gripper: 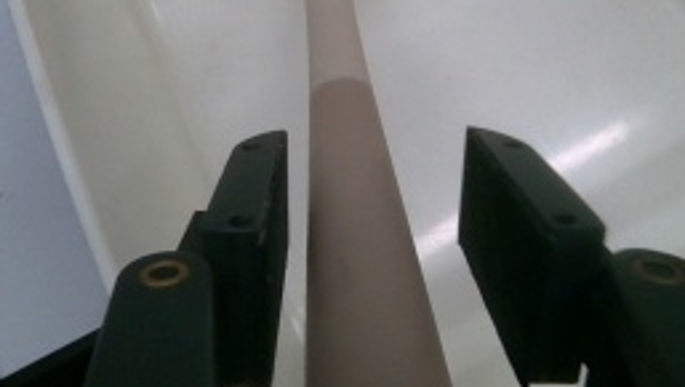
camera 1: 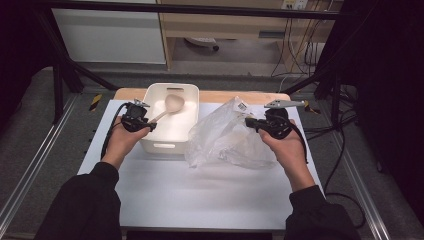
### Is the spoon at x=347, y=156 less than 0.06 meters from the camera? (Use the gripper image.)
No

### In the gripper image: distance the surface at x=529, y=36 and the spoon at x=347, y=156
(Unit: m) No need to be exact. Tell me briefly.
About 0.13 meters.

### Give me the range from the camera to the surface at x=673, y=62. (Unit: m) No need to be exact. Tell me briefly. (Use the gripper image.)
0.20 meters or so.

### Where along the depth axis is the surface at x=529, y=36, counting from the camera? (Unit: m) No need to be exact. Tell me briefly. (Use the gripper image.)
It's roughly 0.21 meters from the lens.

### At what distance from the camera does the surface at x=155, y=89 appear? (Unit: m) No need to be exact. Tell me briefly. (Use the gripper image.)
Depth: 0.20 meters.

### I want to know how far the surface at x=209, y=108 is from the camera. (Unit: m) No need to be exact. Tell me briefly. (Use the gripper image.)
Around 0.20 meters.

